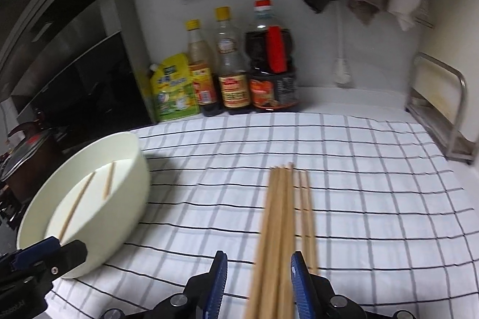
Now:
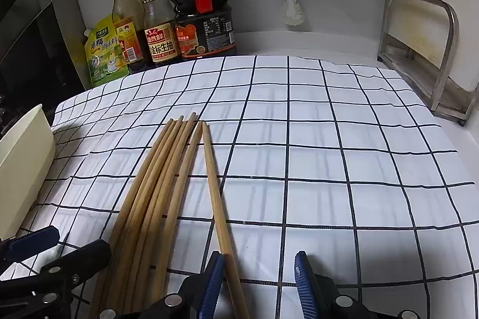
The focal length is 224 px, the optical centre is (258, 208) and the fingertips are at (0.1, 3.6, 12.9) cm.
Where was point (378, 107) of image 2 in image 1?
[411, 160]
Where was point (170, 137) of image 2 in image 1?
[279, 180]
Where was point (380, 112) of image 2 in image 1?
[413, 163]
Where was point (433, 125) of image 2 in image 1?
[448, 170]
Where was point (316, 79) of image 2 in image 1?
[368, 137]
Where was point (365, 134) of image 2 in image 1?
[405, 181]
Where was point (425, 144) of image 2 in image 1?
[442, 186]
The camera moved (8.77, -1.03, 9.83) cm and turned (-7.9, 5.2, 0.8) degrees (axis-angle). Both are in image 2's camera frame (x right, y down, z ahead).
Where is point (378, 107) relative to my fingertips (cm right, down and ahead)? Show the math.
Same point in image 1: (411, 160)
Lens distortion: too large to triangulate
Depth: about 20.6 cm
Right of the camera: about 13.5 cm
Down from the camera: about -11.3 cm
Offset = (right, down, depth) - fingertips = (13.5, -11.3, 20.6) - (0.1, 3.6, 12.9) = (13.4, -14.9, 7.7) cm
Between the fingers? no
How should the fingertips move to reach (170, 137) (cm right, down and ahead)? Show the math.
Same point in image 1: (279, 180)
Lens distortion: too large to triangulate
Depth: about 20.1 cm
Right of the camera: about -8.7 cm
Down from the camera: about -7.0 cm
Offset = (right, down, depth) - fingertips = (-8.7, -7.0, 20.1) - (0.1, 3.6, 12.9) = (-8.8, -10.6, 7.2) cm
Between the fingers? no
